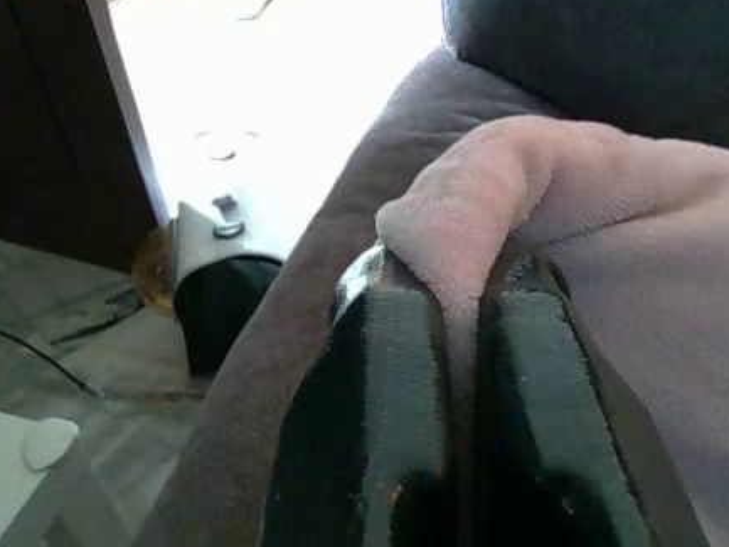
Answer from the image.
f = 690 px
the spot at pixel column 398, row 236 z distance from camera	8.4 centimeters
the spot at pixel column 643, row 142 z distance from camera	11.7 centimeters
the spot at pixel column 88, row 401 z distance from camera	107.4 centimeters
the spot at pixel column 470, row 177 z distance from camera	9.1 centimeters
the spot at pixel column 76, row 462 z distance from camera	65.5 centimeters
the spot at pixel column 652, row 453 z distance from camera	6.1 centimeters
